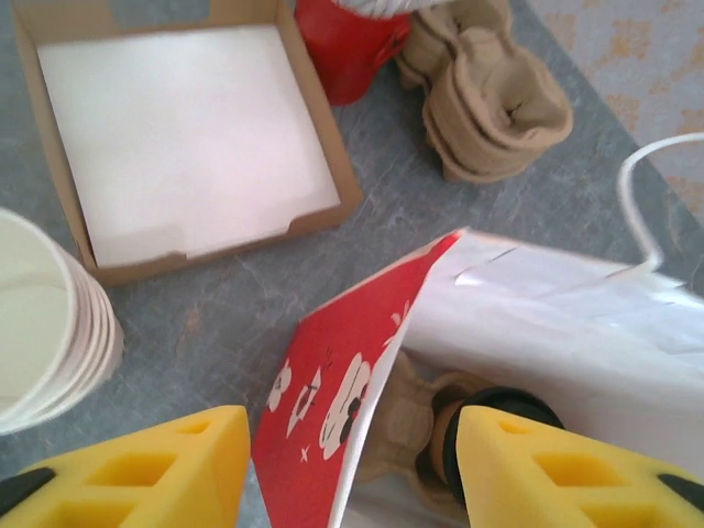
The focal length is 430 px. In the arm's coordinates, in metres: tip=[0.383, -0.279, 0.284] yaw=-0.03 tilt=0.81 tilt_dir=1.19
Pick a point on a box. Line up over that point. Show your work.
Box: at (47, 22)
Going straight down, the gripper lands at: (242, 404)
Offset right in the picture ≈ -0.166 m
Offset up in the picture ≈ 0.279 m
Picture right, in the arm's axes = (cos(yaw), sin(yaw)) = (cos(-0.03), sin(-0.03)) = (1.000, -0.030)
Picture up, in the arm's axes = (-sin(yaw), cos(yaw)) = (0.030, 1.000)
Move = offset right · picture right + offset up · picture up = -0.166 · (1.000, -0.030) + 0.279 · (0.030, 1.000) = (-0.158, 0.284) m
Goal = tip + move = (0.383, -0.279) + (-0.158, 0.284) = (0.225, 0.005) m
Distance to move = √((-0.158)² + 0.284²) = 0.325 m
Lined up already (within 0.02 m)? 0.325 ≥ 0.02, so no
